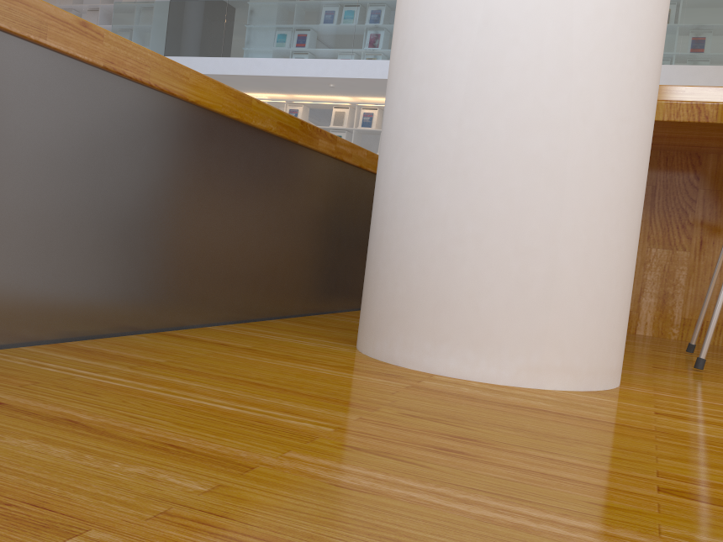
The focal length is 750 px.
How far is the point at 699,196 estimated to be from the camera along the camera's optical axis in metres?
2.20

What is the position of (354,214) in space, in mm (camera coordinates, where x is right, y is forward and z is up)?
(-18, 1866, 141)

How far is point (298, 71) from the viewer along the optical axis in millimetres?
9130

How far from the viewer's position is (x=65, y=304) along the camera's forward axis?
970 millimetres

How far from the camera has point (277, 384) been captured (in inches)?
33.5

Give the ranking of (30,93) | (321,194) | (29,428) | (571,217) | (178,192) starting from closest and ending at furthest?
1. (29,428)
2. (30,93)
3. (571,217)
4. (178,192)
5. (321,194)

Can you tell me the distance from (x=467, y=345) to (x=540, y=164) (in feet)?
0.88

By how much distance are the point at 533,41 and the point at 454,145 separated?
0.57 ft

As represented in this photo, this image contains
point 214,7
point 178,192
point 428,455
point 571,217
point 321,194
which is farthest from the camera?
point 214,7

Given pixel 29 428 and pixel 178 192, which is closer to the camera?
pixel 29 428

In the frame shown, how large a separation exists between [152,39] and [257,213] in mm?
9506

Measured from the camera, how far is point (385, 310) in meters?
1.12

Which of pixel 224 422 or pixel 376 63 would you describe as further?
pixel 376 63

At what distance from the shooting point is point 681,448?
2.52 ft

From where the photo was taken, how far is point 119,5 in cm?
1024

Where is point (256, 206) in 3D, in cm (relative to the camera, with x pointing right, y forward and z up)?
(-20, 140, 12)

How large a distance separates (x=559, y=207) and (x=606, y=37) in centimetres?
24

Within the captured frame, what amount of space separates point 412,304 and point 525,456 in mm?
441

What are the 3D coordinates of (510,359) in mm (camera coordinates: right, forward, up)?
(205, 1028, -121)

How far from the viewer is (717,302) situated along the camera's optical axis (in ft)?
4.82

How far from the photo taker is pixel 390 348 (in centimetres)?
111

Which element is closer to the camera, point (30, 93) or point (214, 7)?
point (30, 93)

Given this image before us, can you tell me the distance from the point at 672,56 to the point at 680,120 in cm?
667
